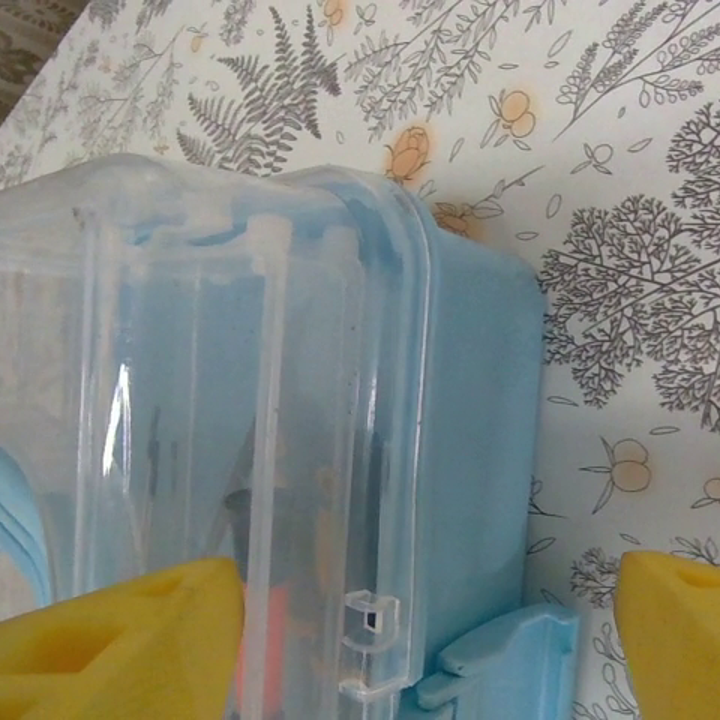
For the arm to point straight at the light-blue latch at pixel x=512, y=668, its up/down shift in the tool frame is 66 mm down.
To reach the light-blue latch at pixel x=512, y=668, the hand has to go right.
